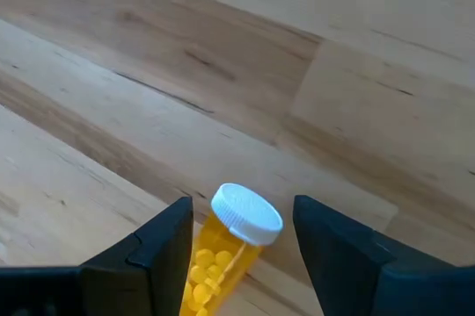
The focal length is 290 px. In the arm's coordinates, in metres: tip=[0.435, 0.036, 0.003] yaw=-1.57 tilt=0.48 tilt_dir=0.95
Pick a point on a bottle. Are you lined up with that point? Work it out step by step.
Bottle: at (242, 228)
Spot straight below the gripper: (248, 206)
Offset right in the picture ≈ 0.000 m
Offset up in the picture ≈ -0.007 m
Picture right, in the arm's axes = (cos(yaw), sin(yaw)) = (cos(-1.57), sin(-1.57)) = (0.001, -1.000)
Picture up, in the arm's axes = (-sin(yaw), cos(yaw)) = (1.000, 0.001)
Move = offset right * picture right + offset up * picture up = 0.000 * (0.001, -1.000) + (-0.007) * (1.000, 0.001) = (-0.007, 0.000) m
Target = tip + move = (0.435, 0.036) + (-0.007, 0.000) = (0.428, 0.036) m
Length of the move = sqrt((-0.007)^2 + 0.000^2) = 0.007 m
Lined up (within 0.02 m)? 0.007 < 0.02, so yes
